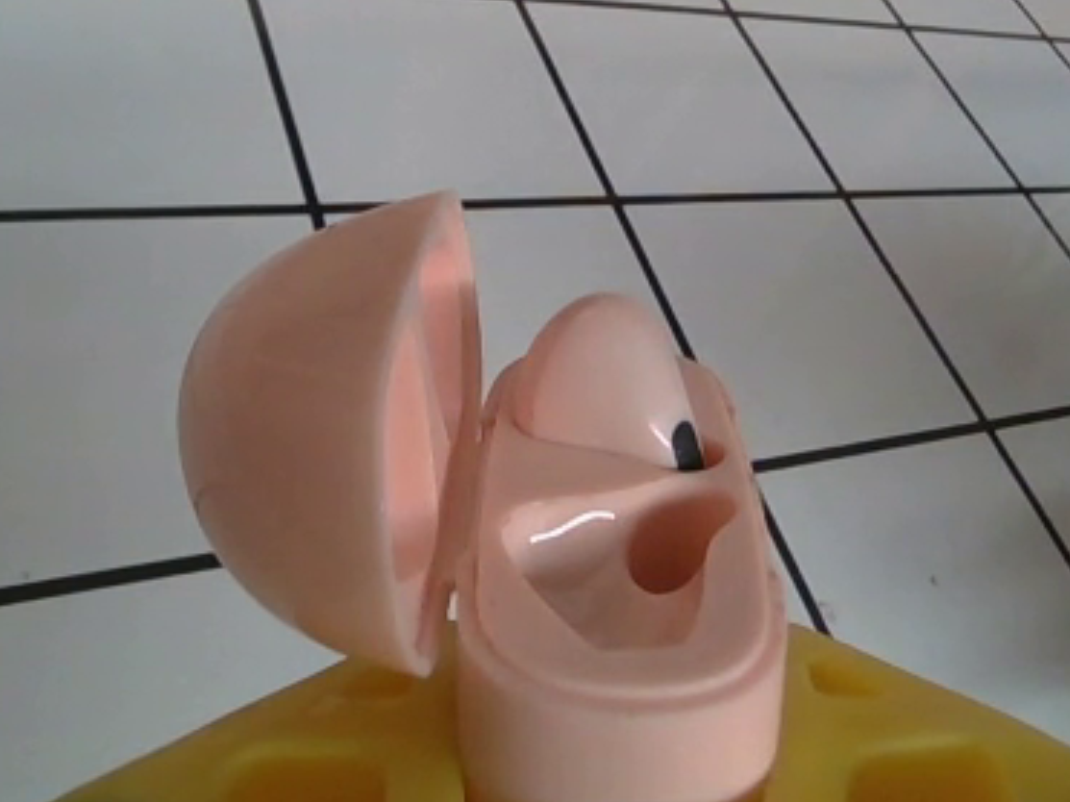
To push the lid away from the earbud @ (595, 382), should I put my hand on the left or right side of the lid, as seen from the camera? Right.
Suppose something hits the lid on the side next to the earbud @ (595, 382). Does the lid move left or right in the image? Left.
